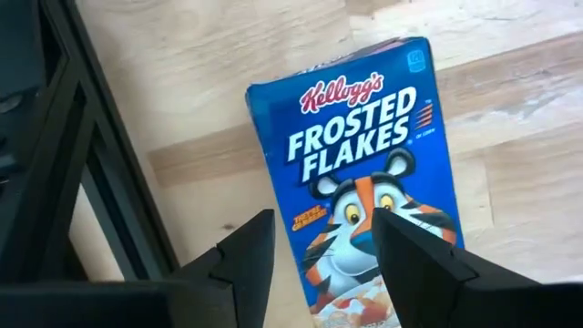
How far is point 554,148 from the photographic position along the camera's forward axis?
0.161m

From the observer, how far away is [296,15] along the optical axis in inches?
5.68

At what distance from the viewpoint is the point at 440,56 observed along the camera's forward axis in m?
0.149

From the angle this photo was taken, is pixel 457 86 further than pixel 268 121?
Yes

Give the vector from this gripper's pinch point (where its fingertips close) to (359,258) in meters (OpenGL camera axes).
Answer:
(0.018, -0.020, -0.016)

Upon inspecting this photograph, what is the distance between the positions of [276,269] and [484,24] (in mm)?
172

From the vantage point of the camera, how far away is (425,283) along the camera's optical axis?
0.230ft

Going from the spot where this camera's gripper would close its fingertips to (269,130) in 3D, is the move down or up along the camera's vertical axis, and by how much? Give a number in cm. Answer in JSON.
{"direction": "up", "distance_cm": 3.3}

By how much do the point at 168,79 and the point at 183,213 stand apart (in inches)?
2.89

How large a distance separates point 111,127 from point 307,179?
104 millimetres

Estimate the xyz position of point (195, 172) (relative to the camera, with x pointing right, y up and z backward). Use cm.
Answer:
(-5.4, -0.3, -16.3)

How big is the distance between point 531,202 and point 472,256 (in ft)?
0.448

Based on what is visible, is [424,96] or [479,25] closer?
[424,96]

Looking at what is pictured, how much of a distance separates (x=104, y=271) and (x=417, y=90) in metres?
0.188

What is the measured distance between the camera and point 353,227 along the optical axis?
0.123 metres

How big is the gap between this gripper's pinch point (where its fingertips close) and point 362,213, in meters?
0.021

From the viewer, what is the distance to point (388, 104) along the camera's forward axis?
0.112 meters

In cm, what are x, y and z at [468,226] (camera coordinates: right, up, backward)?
(10.2, -3.4, -17.1)

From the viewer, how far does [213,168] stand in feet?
0.532

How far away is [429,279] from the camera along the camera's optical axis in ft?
0.225

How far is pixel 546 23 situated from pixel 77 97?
22.3 cm

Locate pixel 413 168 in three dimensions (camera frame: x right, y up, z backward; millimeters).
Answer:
(48, 0, -118)

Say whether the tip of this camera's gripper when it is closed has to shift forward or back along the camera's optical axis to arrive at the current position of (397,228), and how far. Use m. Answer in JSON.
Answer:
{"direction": "back", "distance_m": 0.024}

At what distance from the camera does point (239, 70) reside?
15.0 cm
